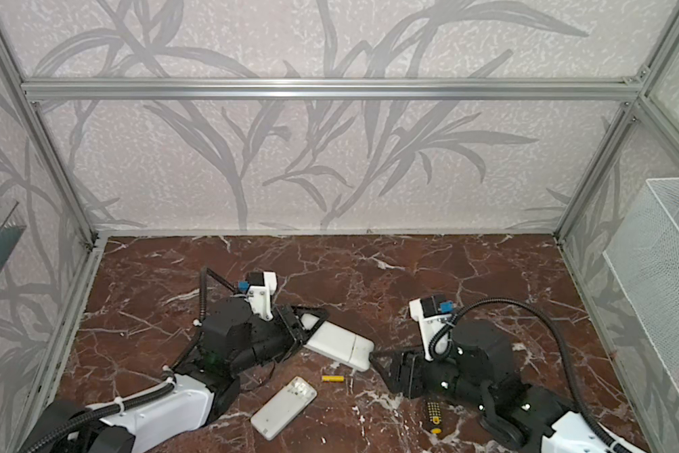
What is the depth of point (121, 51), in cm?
93.4
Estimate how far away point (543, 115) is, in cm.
105.2
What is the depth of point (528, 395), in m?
0.605
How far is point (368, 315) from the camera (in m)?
1.096
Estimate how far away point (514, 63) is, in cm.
96.2
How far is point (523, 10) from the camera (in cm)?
88.5
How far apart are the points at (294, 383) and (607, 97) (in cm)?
84.7
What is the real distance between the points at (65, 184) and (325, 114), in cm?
60.7
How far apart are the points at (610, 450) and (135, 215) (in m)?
1.096
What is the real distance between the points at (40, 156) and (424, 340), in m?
0.886
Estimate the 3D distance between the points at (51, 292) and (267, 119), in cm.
62.5
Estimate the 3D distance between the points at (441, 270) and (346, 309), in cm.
25.4
